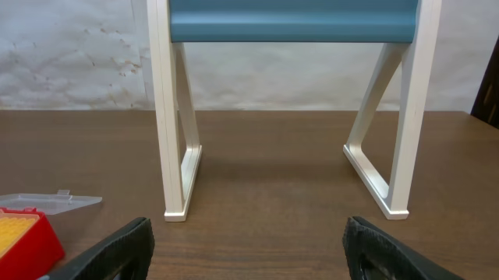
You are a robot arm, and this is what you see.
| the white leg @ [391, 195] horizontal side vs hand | Right |
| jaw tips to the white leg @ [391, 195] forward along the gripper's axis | 18.3 centimeters |
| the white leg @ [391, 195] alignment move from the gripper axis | 17.6 centimeters to the right / 13.4 centimeters down |
